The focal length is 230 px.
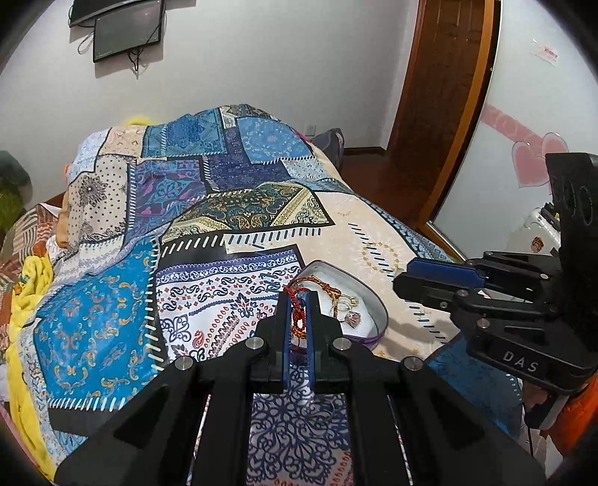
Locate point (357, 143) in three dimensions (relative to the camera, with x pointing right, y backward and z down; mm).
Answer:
(540, -1952, -906)

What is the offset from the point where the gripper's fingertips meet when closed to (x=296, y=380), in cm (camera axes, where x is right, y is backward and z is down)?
(-0.2, -3.5, 8.1)

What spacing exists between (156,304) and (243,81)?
1.42 metres

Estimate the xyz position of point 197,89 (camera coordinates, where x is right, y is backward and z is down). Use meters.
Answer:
(-0.596, -1.034, -0.884)

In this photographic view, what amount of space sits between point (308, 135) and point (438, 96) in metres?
1.13

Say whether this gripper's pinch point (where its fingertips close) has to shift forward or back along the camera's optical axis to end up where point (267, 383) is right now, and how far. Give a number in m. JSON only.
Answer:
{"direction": "back", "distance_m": 0.065}

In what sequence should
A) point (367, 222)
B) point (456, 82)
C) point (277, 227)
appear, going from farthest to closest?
point (456, 82) > point (367, 222) > point (277, 227)

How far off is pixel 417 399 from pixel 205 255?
0.772 ft

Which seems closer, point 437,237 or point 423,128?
point 437,237

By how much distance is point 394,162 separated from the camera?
77.75 inches

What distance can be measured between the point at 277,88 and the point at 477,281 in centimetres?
157.0

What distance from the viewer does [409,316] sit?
0.749ft

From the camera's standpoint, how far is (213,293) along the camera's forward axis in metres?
0.21

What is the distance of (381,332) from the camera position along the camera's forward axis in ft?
0.57

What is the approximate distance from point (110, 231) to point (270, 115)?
0.62 metres

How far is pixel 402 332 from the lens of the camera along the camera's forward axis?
212 mm

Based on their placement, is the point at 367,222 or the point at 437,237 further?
the point at 437,237

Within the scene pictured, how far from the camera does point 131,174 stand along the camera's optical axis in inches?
16.86

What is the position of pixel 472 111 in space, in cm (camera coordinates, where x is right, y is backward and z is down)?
(79.2, -69.7, -59.1)

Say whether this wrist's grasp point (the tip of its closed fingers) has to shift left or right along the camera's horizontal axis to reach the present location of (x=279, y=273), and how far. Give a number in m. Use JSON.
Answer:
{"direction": "left", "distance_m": 0.022}

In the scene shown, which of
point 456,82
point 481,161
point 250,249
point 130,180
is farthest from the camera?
point 456,82

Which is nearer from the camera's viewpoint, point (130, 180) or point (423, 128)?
point (130, 180)

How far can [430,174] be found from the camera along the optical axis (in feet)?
5.32

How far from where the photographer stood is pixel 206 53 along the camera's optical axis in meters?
0.89

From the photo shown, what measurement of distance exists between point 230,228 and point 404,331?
0.757 ft

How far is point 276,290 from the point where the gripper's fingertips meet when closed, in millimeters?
110

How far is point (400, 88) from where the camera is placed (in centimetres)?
159.3
